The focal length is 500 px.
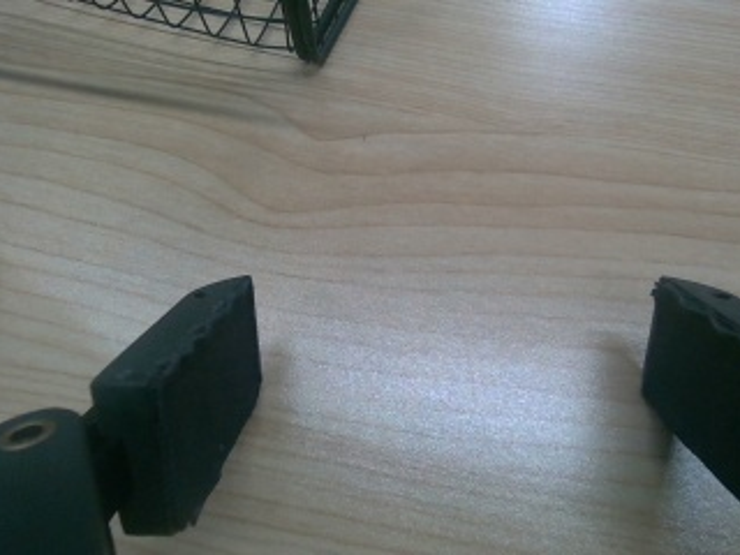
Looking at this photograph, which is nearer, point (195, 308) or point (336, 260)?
point (195, 308)

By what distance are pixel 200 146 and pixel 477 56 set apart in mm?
86

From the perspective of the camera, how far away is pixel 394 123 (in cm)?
14.1

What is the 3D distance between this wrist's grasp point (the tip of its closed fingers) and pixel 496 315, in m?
0.012

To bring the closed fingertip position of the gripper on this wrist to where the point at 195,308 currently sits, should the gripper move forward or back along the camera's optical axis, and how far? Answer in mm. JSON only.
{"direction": "back", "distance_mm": 30}

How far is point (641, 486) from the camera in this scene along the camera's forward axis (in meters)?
0.095

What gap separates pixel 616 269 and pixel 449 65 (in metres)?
0.079

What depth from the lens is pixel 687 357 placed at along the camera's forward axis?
76 mm

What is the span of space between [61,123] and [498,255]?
0.418 feet

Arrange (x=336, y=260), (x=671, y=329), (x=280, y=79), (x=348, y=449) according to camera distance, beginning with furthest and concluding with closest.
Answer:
(x=280, y=79) → (x=336, y=260) → (x=348, y=449) → (x=671, y=329)

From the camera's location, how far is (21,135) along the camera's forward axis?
14.7 centimetres

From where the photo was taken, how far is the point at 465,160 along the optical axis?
0.438 ft

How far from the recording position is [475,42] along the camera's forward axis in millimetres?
155

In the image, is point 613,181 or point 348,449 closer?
point 348,449

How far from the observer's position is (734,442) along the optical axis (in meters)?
0.067

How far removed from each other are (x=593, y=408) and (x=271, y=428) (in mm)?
67

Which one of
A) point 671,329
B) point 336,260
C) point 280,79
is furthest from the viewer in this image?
point 280,79

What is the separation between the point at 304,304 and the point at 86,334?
0.048 metres

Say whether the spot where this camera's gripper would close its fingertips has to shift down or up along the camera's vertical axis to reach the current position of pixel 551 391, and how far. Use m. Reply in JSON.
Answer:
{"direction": "down", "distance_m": 0.018}

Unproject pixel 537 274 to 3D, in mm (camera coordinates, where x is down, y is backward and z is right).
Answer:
(-1, -117, 40)

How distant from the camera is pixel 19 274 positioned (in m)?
0.124

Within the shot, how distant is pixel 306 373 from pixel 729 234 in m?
0.108

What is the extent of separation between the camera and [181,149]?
14.1 centimetres

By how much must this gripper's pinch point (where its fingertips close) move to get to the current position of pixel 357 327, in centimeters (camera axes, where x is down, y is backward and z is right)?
(0.5, -0.3, -2.0)

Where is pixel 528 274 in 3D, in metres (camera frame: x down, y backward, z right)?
(-0.001, -0.117, 0.038)

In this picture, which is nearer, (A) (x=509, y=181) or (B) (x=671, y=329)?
(B) (x=671, y=329)

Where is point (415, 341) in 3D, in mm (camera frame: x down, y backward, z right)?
(14, -112, 10)
